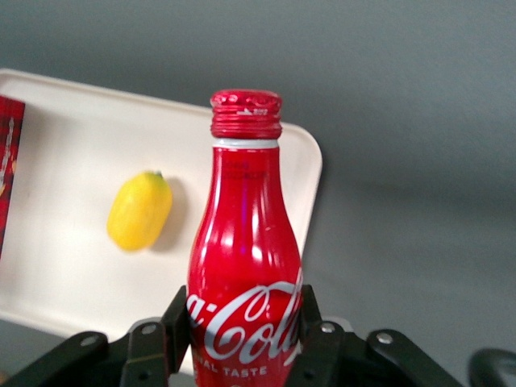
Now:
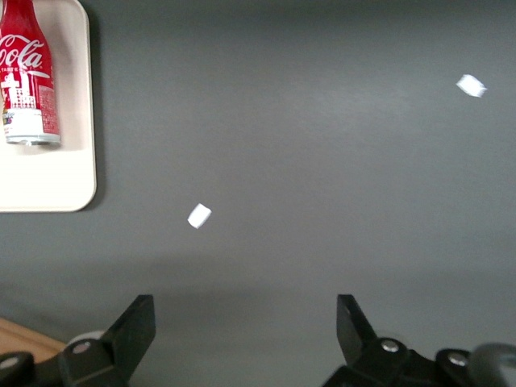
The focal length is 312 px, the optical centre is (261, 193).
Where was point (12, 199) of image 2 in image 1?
hidden
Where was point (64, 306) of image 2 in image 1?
out of view
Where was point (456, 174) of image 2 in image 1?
out of view
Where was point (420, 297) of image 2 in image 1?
out of view
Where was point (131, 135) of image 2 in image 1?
[336, 307]
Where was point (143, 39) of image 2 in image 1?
[379, 195]
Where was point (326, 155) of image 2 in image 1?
out of view
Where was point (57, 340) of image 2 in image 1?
out of view
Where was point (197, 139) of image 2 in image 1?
[417, 334]
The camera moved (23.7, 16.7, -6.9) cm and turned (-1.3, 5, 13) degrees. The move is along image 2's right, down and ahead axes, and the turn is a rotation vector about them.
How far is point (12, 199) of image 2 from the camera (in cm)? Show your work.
Match in image 1: hidden, so can't triangulate
Depth by eye: about 39.3 cm
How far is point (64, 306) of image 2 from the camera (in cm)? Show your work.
Match in image 1: out of view, so can't triangulate
Depth by eye: about 40.2 cm
